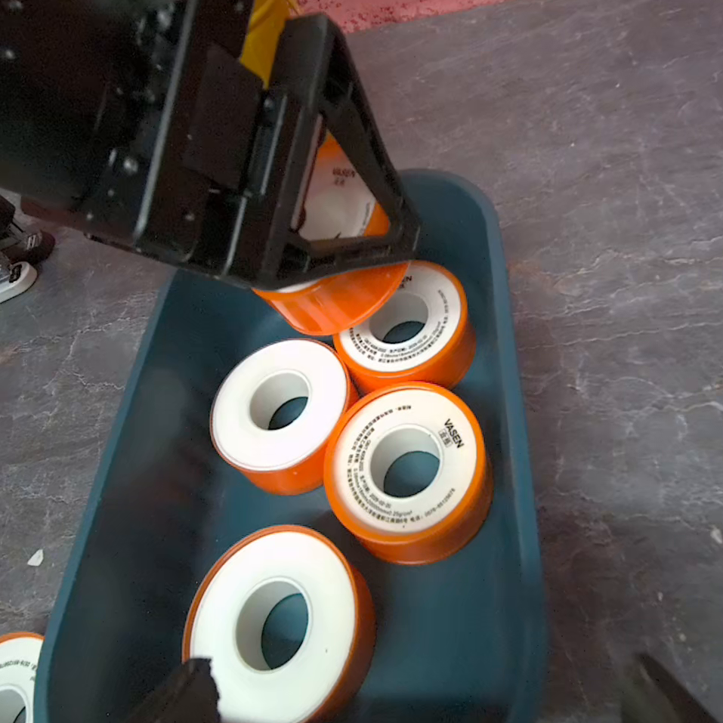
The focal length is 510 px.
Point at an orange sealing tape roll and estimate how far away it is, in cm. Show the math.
Pixel: (412, 519)
Edge pixels: (382, 390), (431, 561)
Span in the image = √((431 - 382)² + (561 - 390)²) = 178 px
Physical span ≈ 7.3 cm
Depth = focal length · physical span / span in the image = 510 · 7.3 / 178 = 20.9 cm
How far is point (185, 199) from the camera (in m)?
0.12
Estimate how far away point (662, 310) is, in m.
0.25
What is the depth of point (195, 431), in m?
0.25
